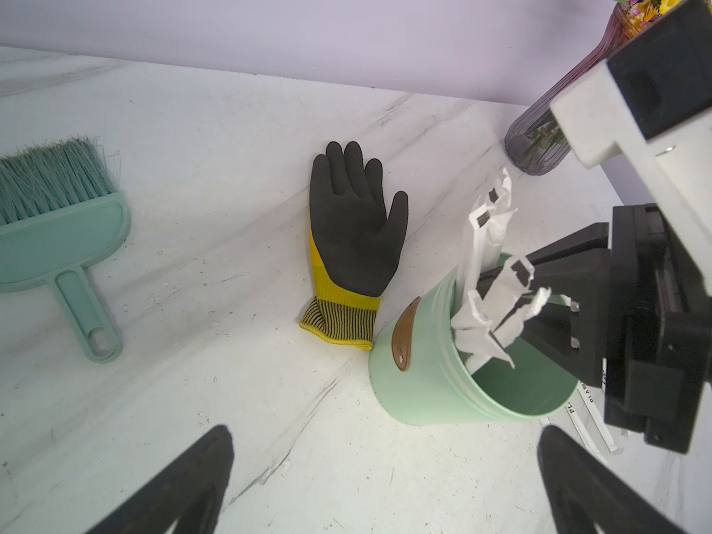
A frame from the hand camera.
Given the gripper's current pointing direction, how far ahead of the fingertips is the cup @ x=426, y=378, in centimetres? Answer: It's 9.3 centimetres.
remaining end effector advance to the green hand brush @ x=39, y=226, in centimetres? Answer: Approximately 17.7 centimetres.
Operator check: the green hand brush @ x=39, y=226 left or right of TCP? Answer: From what I can see, left.
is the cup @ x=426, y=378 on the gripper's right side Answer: Yes.
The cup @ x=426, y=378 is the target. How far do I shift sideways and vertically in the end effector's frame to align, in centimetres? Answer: Move 2.6 centimetres to the right and 6.9 centimetres down.
